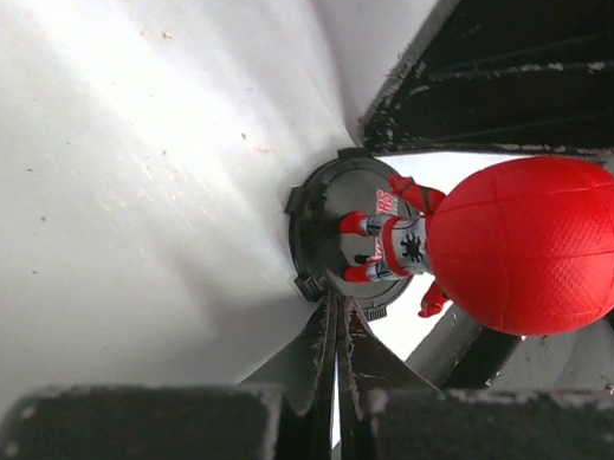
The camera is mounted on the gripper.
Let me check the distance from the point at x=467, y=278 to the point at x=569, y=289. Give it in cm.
1.9cm

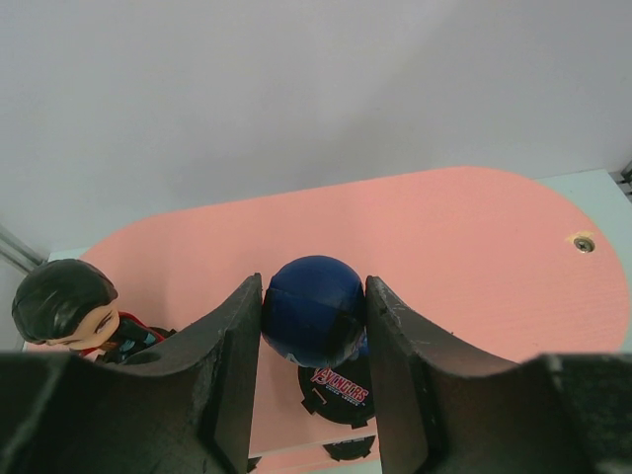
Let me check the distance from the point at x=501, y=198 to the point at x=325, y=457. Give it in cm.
27.3cm

